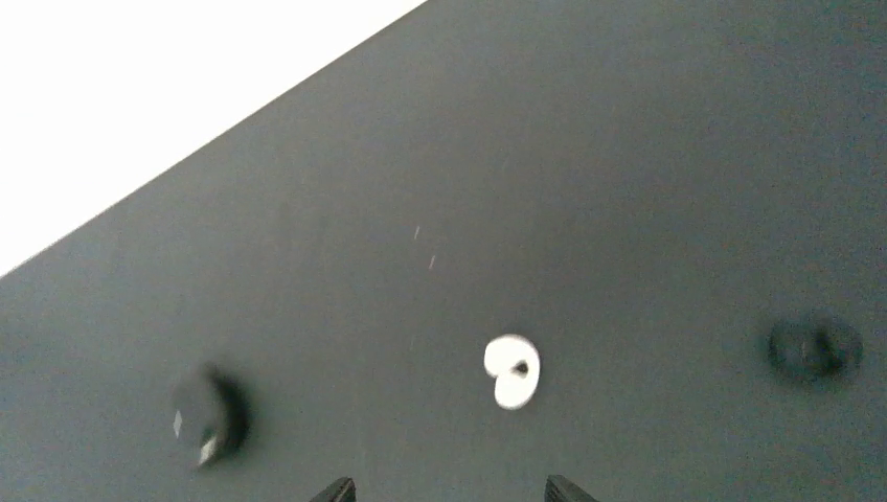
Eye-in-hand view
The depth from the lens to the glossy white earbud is 21.3 centimetres.
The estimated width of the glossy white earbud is 2.3 centimetres.
